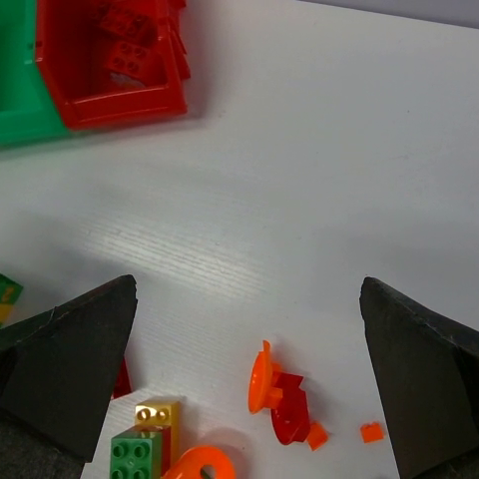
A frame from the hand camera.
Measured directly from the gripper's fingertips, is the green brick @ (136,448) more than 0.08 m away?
yes
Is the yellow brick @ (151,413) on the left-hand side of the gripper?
yes
